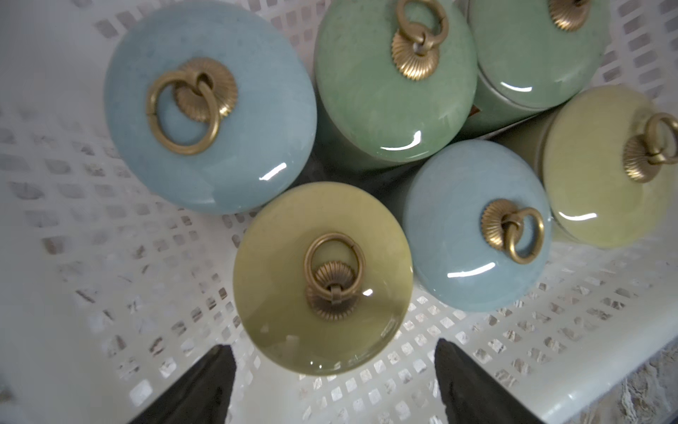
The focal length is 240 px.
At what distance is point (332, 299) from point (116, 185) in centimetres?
12.6

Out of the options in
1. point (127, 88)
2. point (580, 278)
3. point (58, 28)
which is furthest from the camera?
point (580, 278)

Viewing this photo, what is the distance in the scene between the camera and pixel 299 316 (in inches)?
3.64

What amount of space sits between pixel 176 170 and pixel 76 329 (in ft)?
0.212

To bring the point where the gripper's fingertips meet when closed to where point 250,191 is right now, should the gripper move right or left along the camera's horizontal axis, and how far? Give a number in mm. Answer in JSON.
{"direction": "left", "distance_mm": 33}

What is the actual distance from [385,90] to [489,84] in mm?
57

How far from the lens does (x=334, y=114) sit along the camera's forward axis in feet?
0.320

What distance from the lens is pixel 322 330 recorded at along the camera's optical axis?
93 mm

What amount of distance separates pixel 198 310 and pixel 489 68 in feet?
0.637

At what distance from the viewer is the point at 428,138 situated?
0.349 ft

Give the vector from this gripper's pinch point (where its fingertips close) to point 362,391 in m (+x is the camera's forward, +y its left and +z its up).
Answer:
(0.051, -0.016, -0.049)

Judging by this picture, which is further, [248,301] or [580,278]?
[580,278]

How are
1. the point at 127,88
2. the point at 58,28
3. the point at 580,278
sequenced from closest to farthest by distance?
the point at 127,88
the point at 58,28
the point at 580,278

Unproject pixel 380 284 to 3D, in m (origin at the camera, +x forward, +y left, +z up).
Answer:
(0.097, -0.018, -0.025)

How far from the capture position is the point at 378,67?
95 mm

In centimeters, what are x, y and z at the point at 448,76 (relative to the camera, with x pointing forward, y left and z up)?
(10.3, -4.9, 5.8)

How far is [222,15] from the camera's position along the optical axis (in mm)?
89

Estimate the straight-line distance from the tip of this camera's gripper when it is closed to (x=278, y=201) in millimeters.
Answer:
62

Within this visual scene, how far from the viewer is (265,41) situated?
0.302 ft

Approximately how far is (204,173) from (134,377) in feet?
0.271

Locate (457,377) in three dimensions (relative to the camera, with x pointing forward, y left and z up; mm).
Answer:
(79, -40, -49)

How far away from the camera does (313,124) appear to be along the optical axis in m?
0.100

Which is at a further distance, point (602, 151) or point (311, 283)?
point (602, 151)

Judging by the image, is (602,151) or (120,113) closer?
(120,113)

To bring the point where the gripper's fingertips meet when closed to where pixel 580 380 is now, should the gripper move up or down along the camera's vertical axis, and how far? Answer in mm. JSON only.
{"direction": "down", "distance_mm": 19}

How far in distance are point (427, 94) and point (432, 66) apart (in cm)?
1.0

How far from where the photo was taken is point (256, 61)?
0.089 meters
